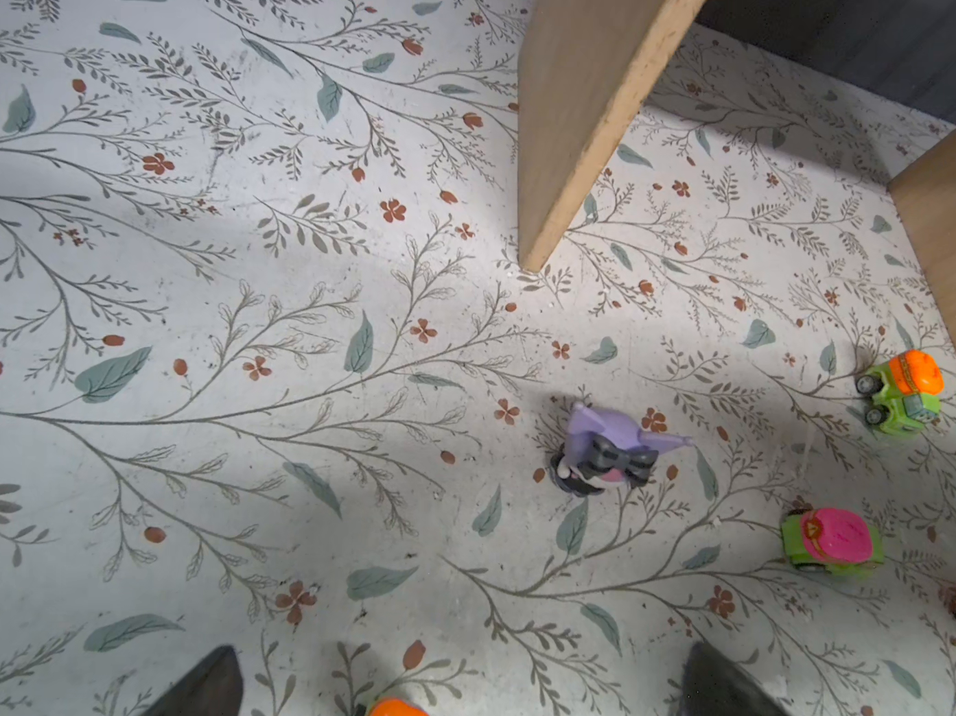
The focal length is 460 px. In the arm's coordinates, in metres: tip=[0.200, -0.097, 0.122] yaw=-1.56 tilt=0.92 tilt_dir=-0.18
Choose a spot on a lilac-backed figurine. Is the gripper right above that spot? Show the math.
Lilac-backed figurine: pixel (609, 451)
Where the gripper would land: (391, 654)
Error right in the picture: about 0.082 m
Error up in the picture: about 0.072 m
Picture right, in the arm's axes = (cos(yaw), sin(yaw)) = (cos(-1.56), sin(-1.56)) = (0.011, -1.000)
Picture up, in the arm's axes = (-sin(yaw), cos(yaw)) = (1.000, 0.011)
Move = error right * picture right + error up * picture up = 0.082 * (0.011, -1.000) + 0.072 * (1.000, 0.011) = (0.073, -0.081) m
Goal = tip + move = (0.200, -0.097) + (0.073, -0.081) = (0.273, -0.178) m
Distance to move = sqrt(0.073^2 + (-0.081)^2) = 0.109 m
Lined up (within 0.02 m)? 0.109 >= 0.02, so no
